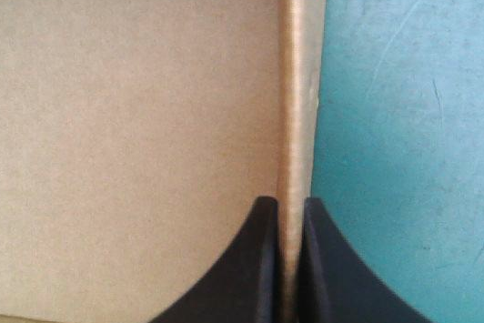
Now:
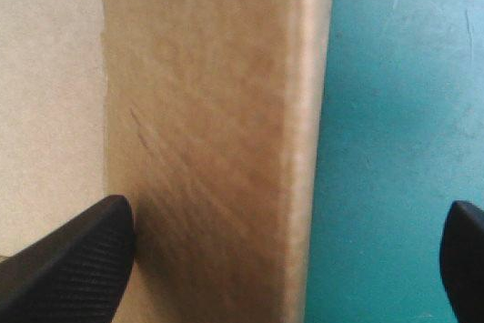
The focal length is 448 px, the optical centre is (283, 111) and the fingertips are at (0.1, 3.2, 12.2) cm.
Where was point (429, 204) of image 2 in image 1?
[415, 257]
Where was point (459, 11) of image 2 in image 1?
[428, 80]
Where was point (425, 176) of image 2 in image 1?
[410, 229]
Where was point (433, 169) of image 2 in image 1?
[417, 221]
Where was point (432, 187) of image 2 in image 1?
[417, 240]
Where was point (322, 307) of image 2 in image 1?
out of view
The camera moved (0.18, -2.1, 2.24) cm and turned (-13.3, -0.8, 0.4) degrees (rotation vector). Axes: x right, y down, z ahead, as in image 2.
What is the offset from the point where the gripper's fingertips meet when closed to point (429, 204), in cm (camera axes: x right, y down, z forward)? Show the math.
Same point in image 1: (415, 257)
Lens distortion: small
With the camera's turn undone = (415, 257) rotated by (13.3, 0.8, -0.4) degrees = (416, 148)
Disparity in y = 148 − 204 = -56 px
Pixels from centre = 148 − 111 = 37 px
Depth = (focal length × move down − pixels from centre × move ahead) ÷ disparity = (448 × (-2.1) − 37 × 2.24) ÷ (-56) = (-940.8 − 82.88) ÷ (-56) = -1023.68 ÷ (-56) = 18.3 cm
Right of the camera = (x − centre x) × depth ÷ focal length = (429 − 283) × 18.3 ÷ 448 = 6.0 cm
Down from the camera = (y − centre y) × depth ÷ focal length = (204 − 111) × 18.3 ÷ 448 = 3.8 cm
From the fingertips = (right, down, depth) − fingertips = (6.0, 3.8, 18.3) − (0.1, 3.2, 12.2) = (5.9, 0.6, 6.1) cm
Between the fingers? no
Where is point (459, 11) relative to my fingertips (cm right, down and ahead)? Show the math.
Same point in image 1: (428, 80)
Lens distortion: small
With the camera's turn undone = (428, 80) rotated by (13.3, 0.8, -0.4) degrees = (441, -30)
Disparity in y = -30 − 11 = -41 px
Pixels from centre = -30 − 111 = -141 px
Depth = (focal length × move down − pixels from centre × move ahead) ÷ disparity = (448 × (-2.1) − (-141) × 2.24) ÷ (-41) = (-940.8 − (-315.84)) ÷ (-41) = -624.96 ÷ (-41) = 15.2 cm
Right of the camera = (x − centre x) × depth ÷ focal length = (459 − 283) × 15.2 ÷ 448 = 6.0 cm
Down from the camera = (y − centre y) × depth ÷ focal length = (11 − 111) × 15.2 ÷ 448 = -3.4 cm
From the fingertips = (right, down, depth) − fingertips = (6.0, -3.4, 15.2) − (0.1, 3.2, 12.2) = (5.9, -6.6, 3.0) cm
Between the fingers? no
